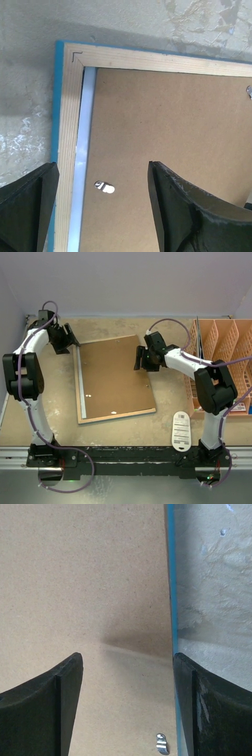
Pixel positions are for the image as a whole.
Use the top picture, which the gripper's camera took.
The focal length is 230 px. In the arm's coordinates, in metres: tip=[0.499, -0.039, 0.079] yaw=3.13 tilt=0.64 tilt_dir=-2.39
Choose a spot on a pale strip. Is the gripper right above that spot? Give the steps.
Pale strip: at (83, 131)
Going straight down, the gripper lands at: (75, 136)
Offset right in the picture ≈ 0.007 m
Offset up in the picture ≈ 0.003 m
Picture right, in the arm's axes = (cos(yaw), sin(yaw)) = (cos(3.13), sin(3.13)) = (-1.000, 0.012)
Picture up, in the arm's axes = (-sin(yaw), cos(yaw)) = (-0.012, -1.000)
Move = offset right × picture right + offset up × picture up = 0.007 × (-1.000, 0.012) + 0.003 × (-0.012, -1.000) = (-0.007, -0.003) m
Goal = tip + move = (0.499, -0.039) + (-0.007, -0.003) = (0.492, -0.042) m
Distance to move = √((-0.007)² + (-0.003)²) = 0.008 m
Lined up (within 0.02 m)? 0.008 < 0.02, so yes
